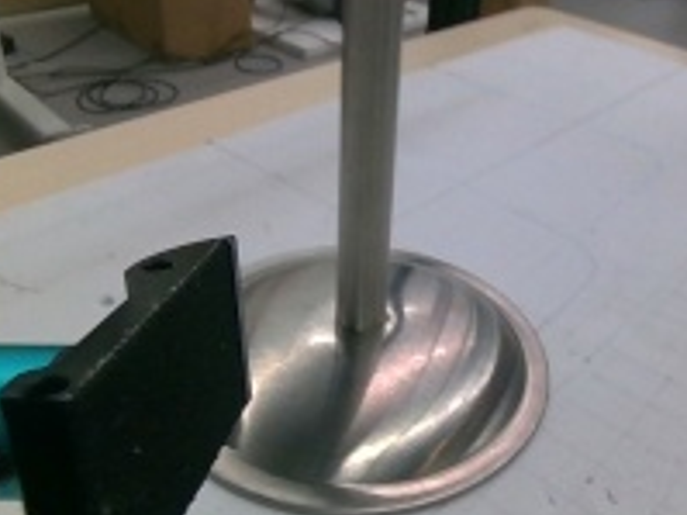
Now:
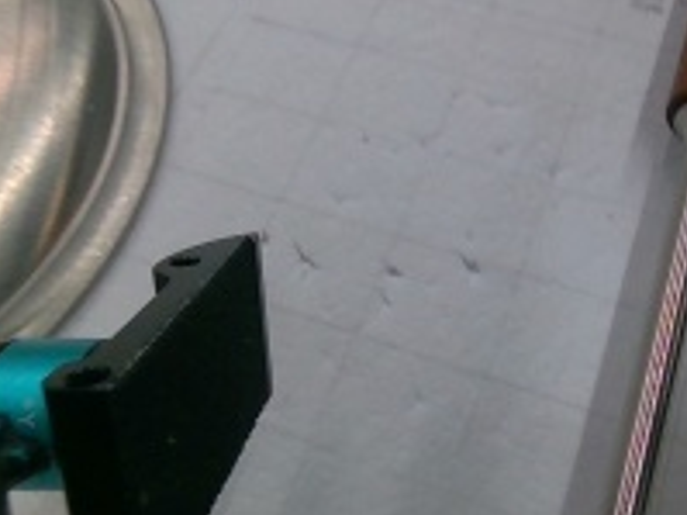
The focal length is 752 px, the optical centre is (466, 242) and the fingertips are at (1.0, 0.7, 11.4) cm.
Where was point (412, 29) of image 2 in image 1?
[678, 406]
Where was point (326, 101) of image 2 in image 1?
[628, 426]
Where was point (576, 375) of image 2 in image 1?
out of view
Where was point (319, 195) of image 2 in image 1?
[621, 469]
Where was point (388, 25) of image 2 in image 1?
[666, 400]
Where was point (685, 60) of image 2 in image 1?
out of view
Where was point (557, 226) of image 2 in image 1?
out of view
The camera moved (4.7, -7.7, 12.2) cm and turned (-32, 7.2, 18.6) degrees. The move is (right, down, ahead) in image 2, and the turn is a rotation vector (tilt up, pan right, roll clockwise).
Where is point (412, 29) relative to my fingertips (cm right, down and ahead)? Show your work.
In image 1: (678, 406)
Lens distortion: small
Without the rotation = (678, 406) rotated by (32, -7.2, -18.6) degrees = (559, -84)
Disparity in x = 559 − 412 = 147 px
Pixels from centre = 559 − 466 = 93 px
Depth = (focal length × move right − pixels from centre × move ahead) ÷ disparity = (752 × 4.7 − 93 × 12.2) ÷ 147 = (3534.4 − 1134.6) ÷ 147 = 2399.8 ÷ 147 = 16.3 cm
Right of the camera = (x − centre x) × depth ÷ focal length = (412 − 466) × 16.3 ÷ 752 = -1.2 cm
Down from the camera = (y − centre y) × depth ÷ focal length = (29 − 242) × 16.3 ÷ 752 = -4.6 cm
Offset = (right, down, depth) − fingertips = (-1.2, -4.6, 16.3) − (1.0, 0.7, 11.4) = (-2.2, -5.3, 4.9) cm
Would closing now pinch that exact spot? no
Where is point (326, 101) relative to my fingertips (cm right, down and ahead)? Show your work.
In image 1: (628, 426)
Lens distortion: small
Without the rotation = (628, 426) rotated by (32, -7.2, -18.6) degrees = (515, -47)
Disparity in x = 515 − 326 = 189 px
Pixels from centre = 515 − 466 = 49 px
Depth = (focal length × move right − pixels from centre × move ahead) ÷ disparity = (752 × 4.7 − 49 × 12.2) ÷ 189 = (3534.4 − 597.8) ÷ 189 = 2936.6 ÷ 189 = 15.5 cm
Right of the camera = (x − centre x) × depth ÷ focal length = (326 − 466) × 15.5 ÷ 752 = -2.9 cm
Down from the camera = (y − centre y) × depth ÷ focal length = (101 − 242) × 15.5 ÷ 752 = -2.9 cm
Offset = (right, down, depth) − fingertips = (-2.9, -2.9, 15.5) − (1.0, 0.7, 11.4) = (-3.9, -3.6, 4.1) cm
Would closing now pinch that exact spot? no
